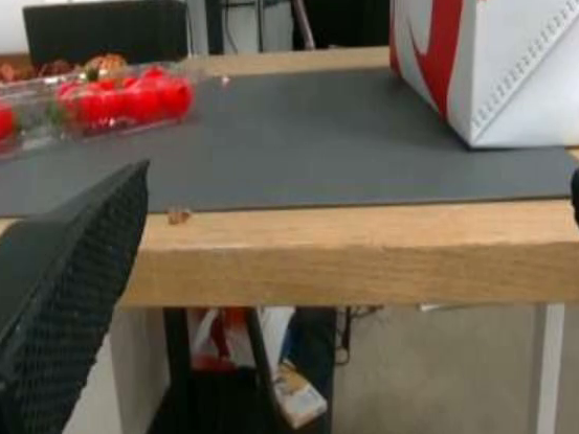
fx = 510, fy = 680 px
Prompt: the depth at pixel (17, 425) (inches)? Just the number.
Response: 3

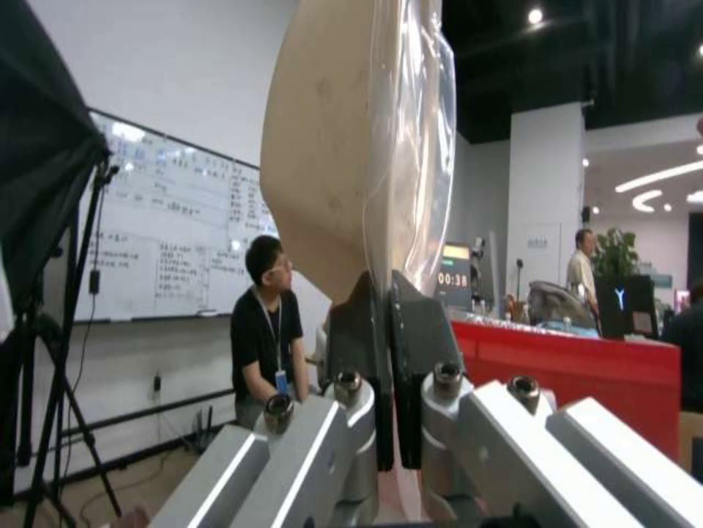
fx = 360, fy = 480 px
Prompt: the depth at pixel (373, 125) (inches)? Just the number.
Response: 5

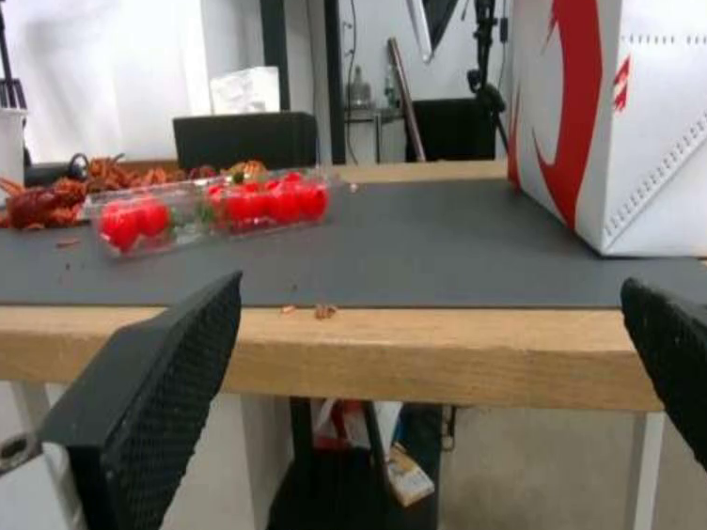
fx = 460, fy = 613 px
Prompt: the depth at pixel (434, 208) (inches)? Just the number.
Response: 18

